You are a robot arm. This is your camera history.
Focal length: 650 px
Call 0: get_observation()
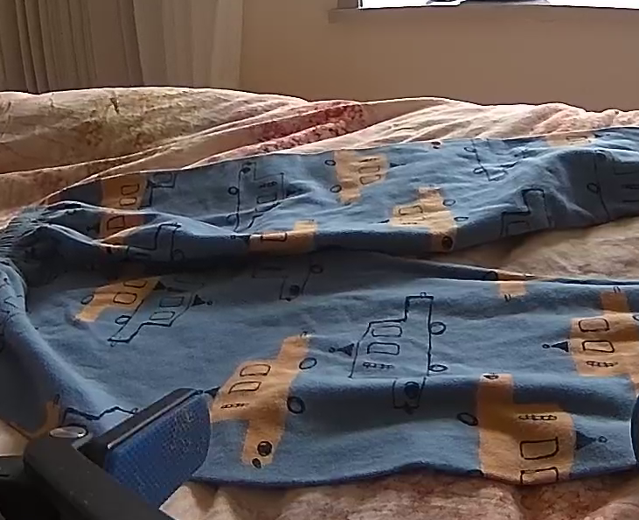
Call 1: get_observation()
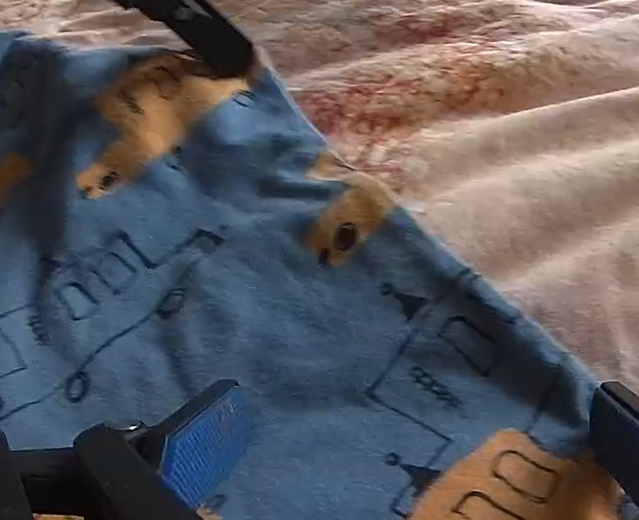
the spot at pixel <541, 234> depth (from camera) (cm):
20
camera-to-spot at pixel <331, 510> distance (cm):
14
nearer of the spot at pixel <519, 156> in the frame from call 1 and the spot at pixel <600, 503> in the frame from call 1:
spot at pixel <600, 503> in the frame from call 1
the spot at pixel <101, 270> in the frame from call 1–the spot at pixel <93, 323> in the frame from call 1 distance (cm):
2
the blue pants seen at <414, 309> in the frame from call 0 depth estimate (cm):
37
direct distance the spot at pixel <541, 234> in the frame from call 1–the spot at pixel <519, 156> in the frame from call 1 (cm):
4
